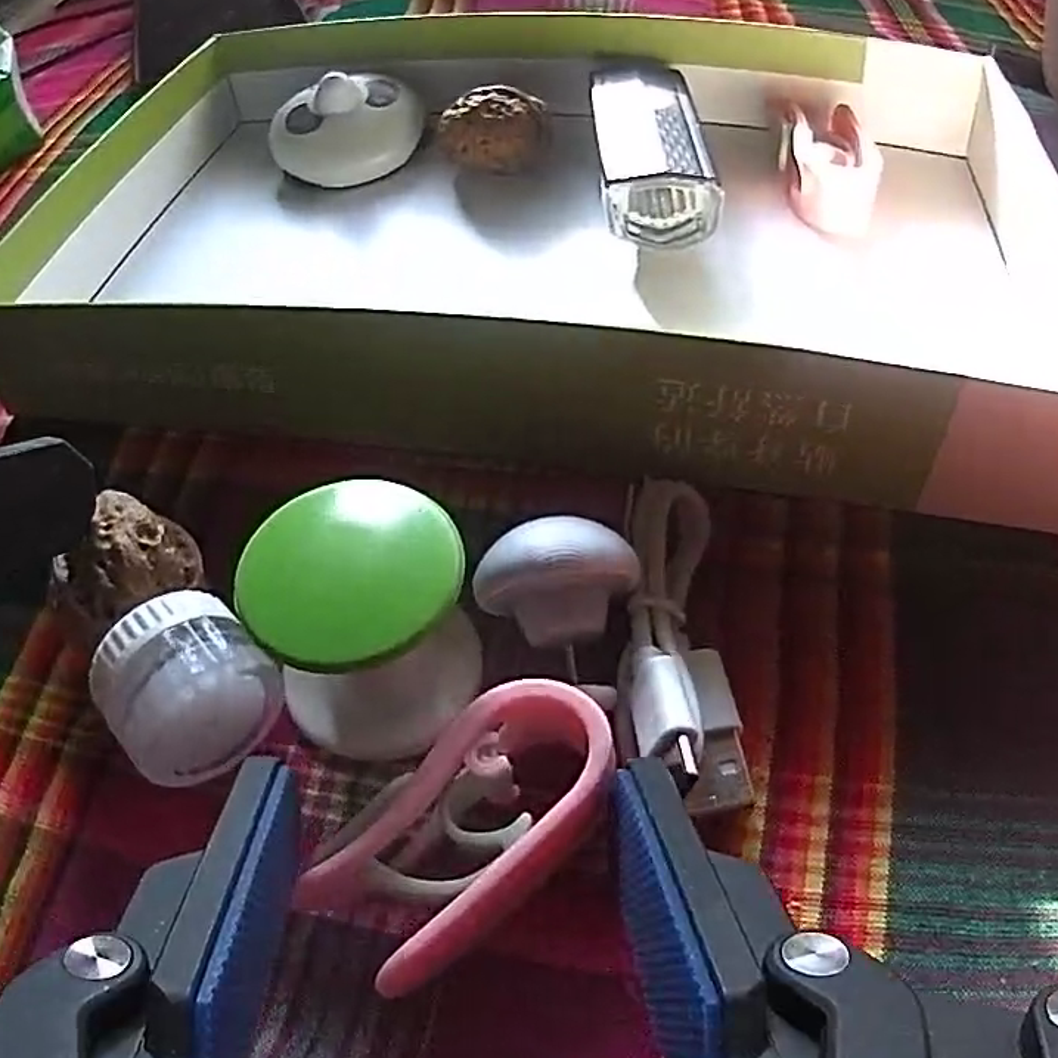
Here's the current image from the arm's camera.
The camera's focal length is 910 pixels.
To narrow the gap between the white round gadget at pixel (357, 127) and the pink clip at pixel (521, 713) by nudging only the pink clip, which side of the pink clip do you touch, right or left, in the camera's view?
Answer:
right
Does nudging the white round gadget on its right side, as the camera sees it, move it closer or farther, relative to the pink clip?
Answer:
farther
Towing the white round gadget and the pink clip away from the lens together, is the pink clip the trailing one?
Answer:
yes
If a sensor reports each object's distance from the lens in meters, which reading would be higher, the white round gadget or the pink clip?
Answer:
the white round gadget
